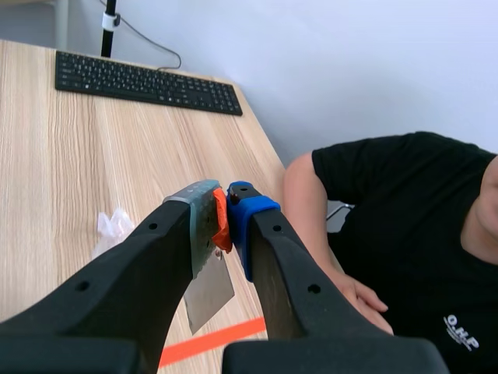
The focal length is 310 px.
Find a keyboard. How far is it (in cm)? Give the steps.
Location: (149, 82)
Endpoints: (55, 70), (238, 98)
Apparent span = sqrt((238 - 55)**2 + (98 - 70)**2) = 185 px
True span ~ 41.0 cm
Distance = focal length * true span / apparent span = 310 * 41.0 / 185 = 68.7 cm
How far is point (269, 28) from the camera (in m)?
0.764
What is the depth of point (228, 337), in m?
0.422
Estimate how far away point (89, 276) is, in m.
0.066
